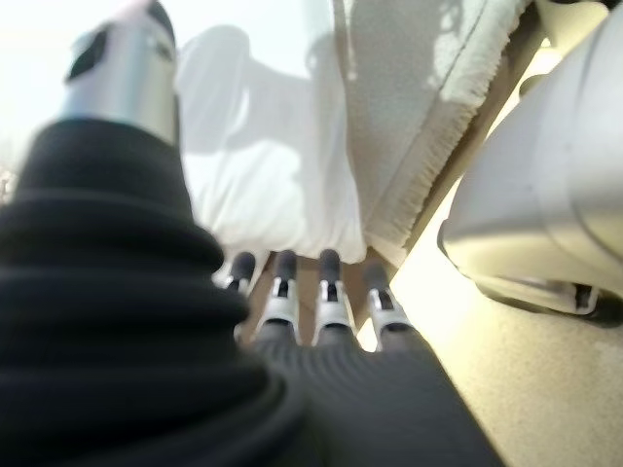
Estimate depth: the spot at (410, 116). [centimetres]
34.1 cm
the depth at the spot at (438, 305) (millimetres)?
511 mm
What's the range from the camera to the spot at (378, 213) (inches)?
14.6 in
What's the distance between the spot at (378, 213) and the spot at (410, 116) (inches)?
4.7 in
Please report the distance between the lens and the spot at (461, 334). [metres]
0.483 m
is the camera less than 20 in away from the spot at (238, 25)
yes
